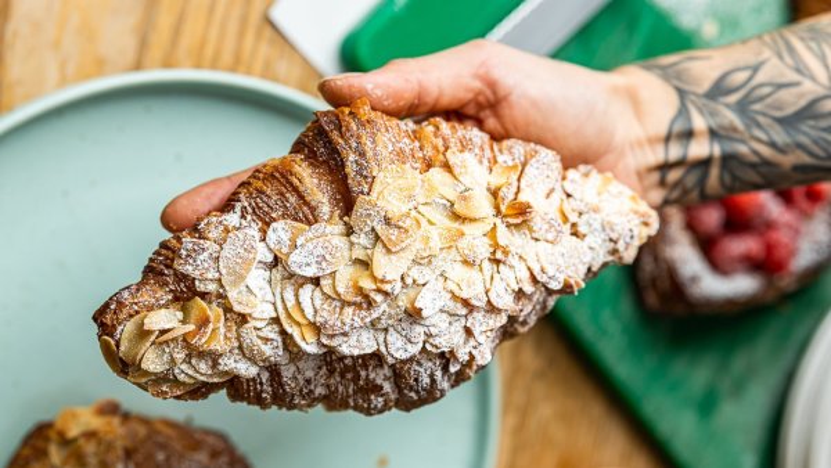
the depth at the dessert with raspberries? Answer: The dessert with raspberries sits about 61.5 centimeters away.
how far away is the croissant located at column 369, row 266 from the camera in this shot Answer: Depth: 40.8 centimeters.
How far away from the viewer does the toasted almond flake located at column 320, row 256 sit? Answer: 40.5 centimeters, roughly.
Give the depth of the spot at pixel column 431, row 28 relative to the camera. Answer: That's 57.4 centimeters.
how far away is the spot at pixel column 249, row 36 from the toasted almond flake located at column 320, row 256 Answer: About 18.1 centimeters.
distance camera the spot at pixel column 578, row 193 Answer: I'd say 44.2 centimeters.
